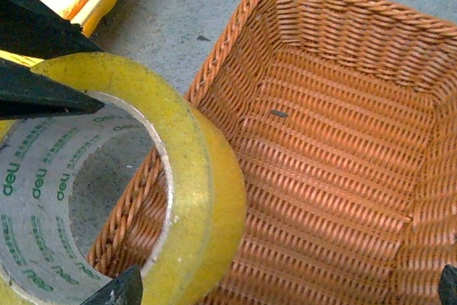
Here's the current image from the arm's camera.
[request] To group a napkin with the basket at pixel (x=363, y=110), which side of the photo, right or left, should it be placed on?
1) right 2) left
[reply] 1)
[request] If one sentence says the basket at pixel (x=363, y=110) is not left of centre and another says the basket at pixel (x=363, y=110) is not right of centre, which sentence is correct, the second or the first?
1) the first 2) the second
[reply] 1)
